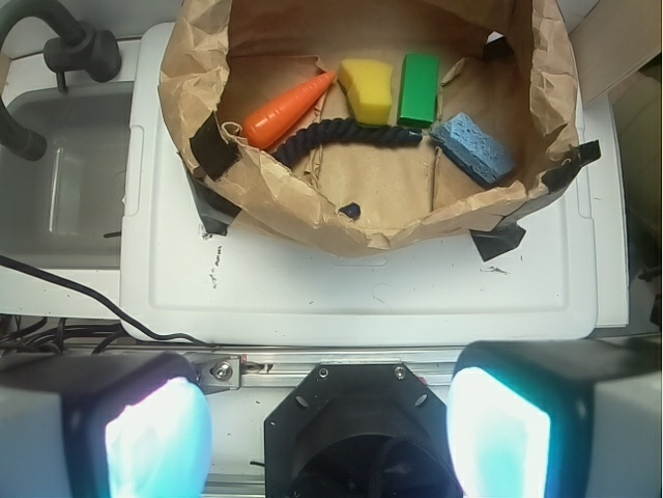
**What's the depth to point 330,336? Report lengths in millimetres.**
282 millimetres

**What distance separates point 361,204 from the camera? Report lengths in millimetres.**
291 millimetres

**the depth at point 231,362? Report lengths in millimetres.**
274 millimetres

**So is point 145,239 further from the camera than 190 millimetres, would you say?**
Yes

